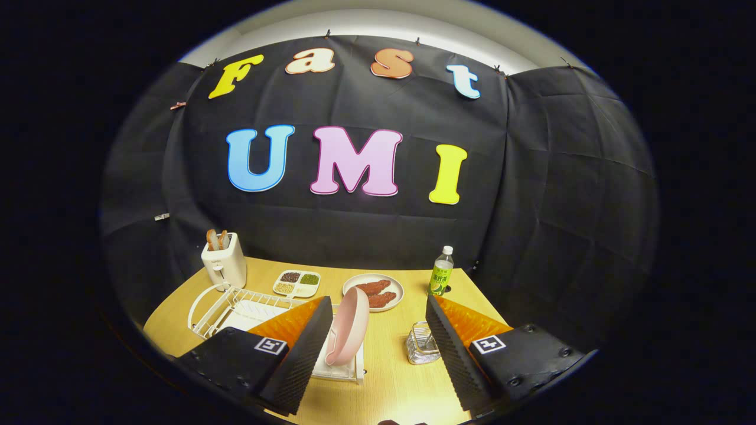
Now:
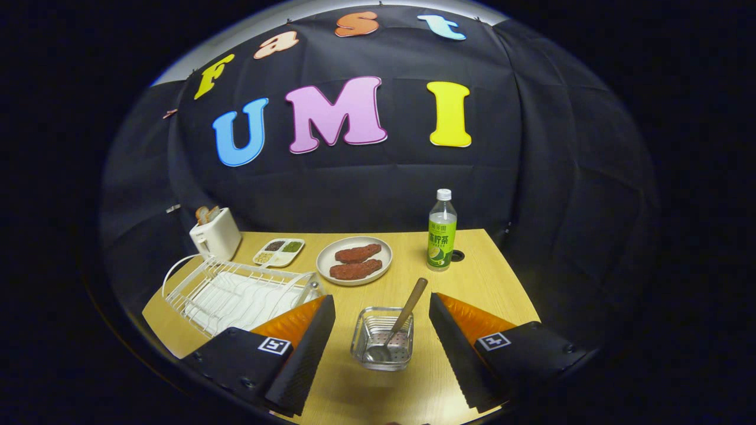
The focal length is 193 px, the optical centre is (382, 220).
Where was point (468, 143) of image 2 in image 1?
[456, 201]
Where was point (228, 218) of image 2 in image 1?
[238, 244]
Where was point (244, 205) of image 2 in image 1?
[245, 229]
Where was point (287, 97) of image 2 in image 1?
[315, 133]
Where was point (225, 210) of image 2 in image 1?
[234, 236]
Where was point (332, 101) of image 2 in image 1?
[357, 150]
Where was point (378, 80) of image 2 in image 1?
[399, 136]
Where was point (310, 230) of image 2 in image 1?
[318, 264]
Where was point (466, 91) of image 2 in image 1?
[465, 155]
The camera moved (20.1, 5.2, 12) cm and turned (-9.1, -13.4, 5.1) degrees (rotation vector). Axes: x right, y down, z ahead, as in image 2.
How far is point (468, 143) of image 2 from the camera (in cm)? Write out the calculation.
Same point in image 1: (456, 201)
Lens distortion: too large to triangulate
Depth ≈ 60.6 cm
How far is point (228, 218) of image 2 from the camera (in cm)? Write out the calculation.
Same point in image 1: (238, 244)
Lens distortion: too large to triangulate
Depth ≈ 55.2 cm
